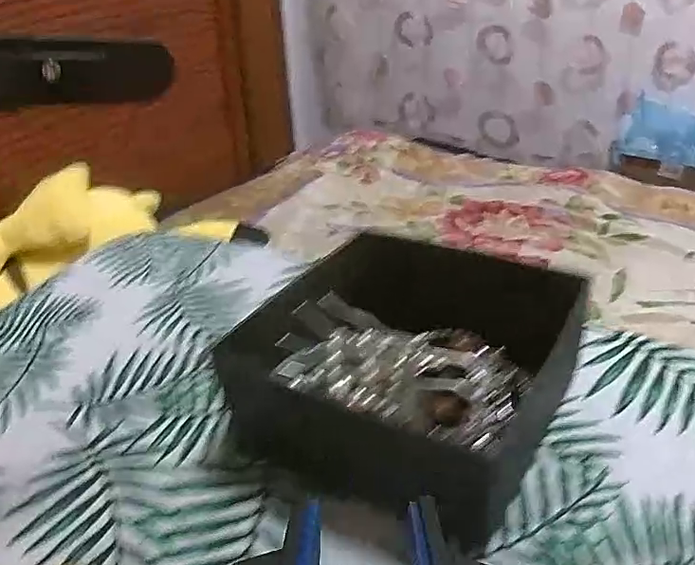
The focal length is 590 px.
Question: please estimate depth for point (305, 423)
1) 0.344 m
2) 0.220 m
3) 0.141 m
Answer: 2)

Question: Could you estimate how far point (515, 52) is from the camera?
1) 1.168 m
2) 0.709 m
3) 1.926 m
4) 0.430 m
Answer: 3)

Question: Which is at less depth: point (645, 12) or point (194, 181)?
1) point (194, 181)
2) point (645, 12)
Answer: 1)

Question: Point (531, 491) or point (527, 348), which one's closer?
1) point (527, 348)
2) point (531, 491)
Answer: 2)

Question: How far does point (220, 365) lie from the point of view of this shot?
1) 0.723 m
2) 0.413 m
3) 0.236 m
Answer: 3)

